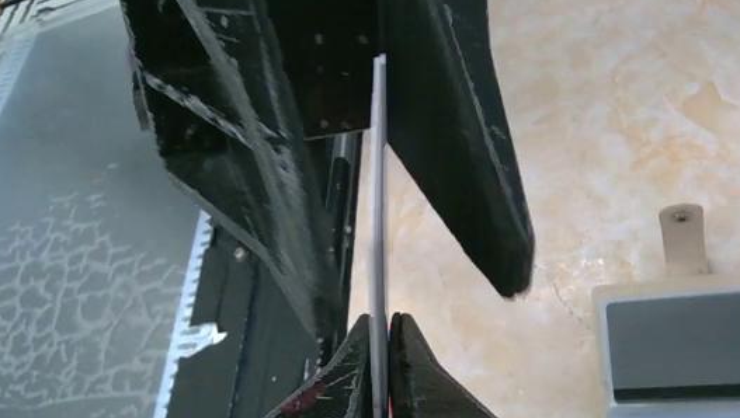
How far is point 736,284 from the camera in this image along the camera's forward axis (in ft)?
1.02

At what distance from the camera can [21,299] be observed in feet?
1.81

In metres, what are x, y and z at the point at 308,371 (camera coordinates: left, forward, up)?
(0.040, 0.399, -0.107)

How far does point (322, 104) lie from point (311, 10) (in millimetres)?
24

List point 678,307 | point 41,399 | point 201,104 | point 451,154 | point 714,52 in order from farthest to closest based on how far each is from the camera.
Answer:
point 41,399
point 714,52
point 678,307
point 201,104
point 451,154

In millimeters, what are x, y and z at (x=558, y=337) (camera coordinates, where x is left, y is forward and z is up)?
(-109, 341, -74)

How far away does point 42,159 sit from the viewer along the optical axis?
2.156 ft

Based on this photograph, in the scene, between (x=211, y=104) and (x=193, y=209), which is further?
(x=193, y=209)

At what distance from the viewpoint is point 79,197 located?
59.7cm

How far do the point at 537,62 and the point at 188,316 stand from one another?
32.3 cm

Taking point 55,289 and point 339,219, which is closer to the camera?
point 339,219

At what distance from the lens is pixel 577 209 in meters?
0.38

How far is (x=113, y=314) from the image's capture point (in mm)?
494

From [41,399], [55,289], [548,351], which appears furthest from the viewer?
[55,289]

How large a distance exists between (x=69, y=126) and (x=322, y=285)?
660mm

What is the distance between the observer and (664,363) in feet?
0.99

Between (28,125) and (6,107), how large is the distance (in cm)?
7.4

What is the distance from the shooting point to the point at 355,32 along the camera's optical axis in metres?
0.16

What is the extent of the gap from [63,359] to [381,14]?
451 mm

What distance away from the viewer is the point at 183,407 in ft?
1.37

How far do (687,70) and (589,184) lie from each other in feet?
0.34

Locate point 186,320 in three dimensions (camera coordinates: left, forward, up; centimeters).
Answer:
(13.7, 45.9, -8.4)

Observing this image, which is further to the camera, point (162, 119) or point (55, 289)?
point (55, 289)
